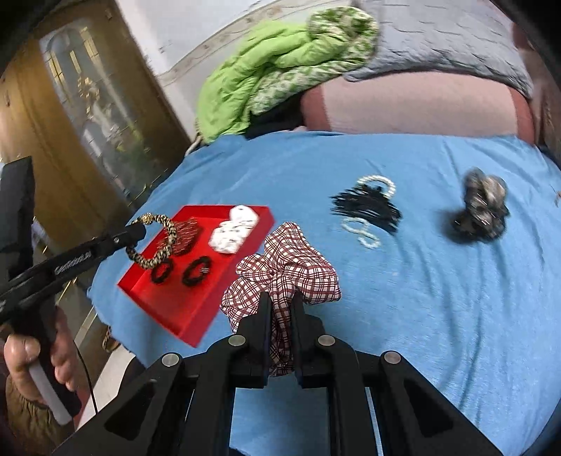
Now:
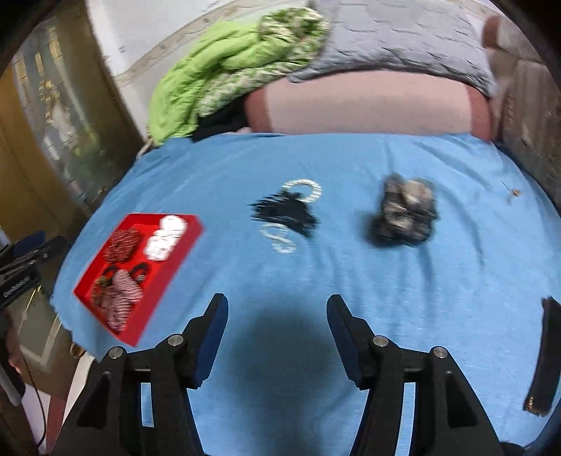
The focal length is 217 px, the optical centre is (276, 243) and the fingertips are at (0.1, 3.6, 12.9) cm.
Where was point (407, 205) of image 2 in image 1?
[487, 201]
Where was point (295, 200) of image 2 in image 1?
[378, 194]
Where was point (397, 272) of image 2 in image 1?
[477, 267]
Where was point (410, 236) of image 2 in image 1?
[488, 232]
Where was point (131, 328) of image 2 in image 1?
[192, 324]
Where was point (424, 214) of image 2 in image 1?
[498, 211]
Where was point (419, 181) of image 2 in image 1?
[493, 178]
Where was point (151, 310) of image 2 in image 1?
[218, 306]
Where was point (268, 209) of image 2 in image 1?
[349, 203]
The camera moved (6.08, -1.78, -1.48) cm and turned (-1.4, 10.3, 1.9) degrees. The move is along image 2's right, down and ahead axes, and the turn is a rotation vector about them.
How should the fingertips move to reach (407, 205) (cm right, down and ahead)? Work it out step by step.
Same point in image 1: (487, 201)
Lens distortion: too large to triangulate
Depth ≈ 20.4 cm
Right of the camera ≈ 14.4 cm
Down from the camera ≈ -4.1 cm
Offset = (right, down, depth) - fingertips = (14.4, -4.1, 20.4) - (0.1, 3.6, 12.9) = (14.3, -7.7, 7.5) cm
Is that point where the fingertips would close? no
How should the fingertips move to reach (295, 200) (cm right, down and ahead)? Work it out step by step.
Same point in image 1: (378, 194)
Lens distortion: too large to triangulate
Depth ≈ 30.7 cm
Right of the camera ≈ 2.8 cm
Down from the camera ≈ -6.2 cm
Offset = (right, down, depth) - fingertips = (2.8, -6.2, 30.7) - (0.1, 3.6, 12.9) = (2.7, -9.8, 17.8) cm
Is that point where the fingertips would close? no
